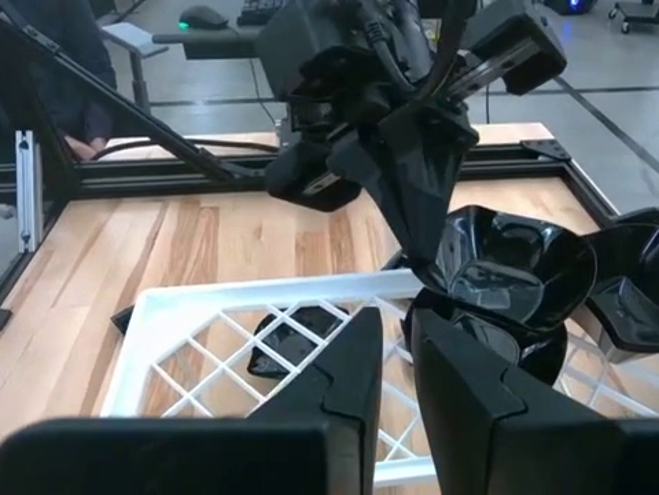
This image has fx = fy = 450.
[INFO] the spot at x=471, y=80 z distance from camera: 8.8 in
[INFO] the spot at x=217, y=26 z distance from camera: 39.6 in
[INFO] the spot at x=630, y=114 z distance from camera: 101.5 in
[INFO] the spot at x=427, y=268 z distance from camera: 9.2 in
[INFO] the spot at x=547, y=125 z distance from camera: 99.0 in
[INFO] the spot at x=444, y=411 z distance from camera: 3.1 in
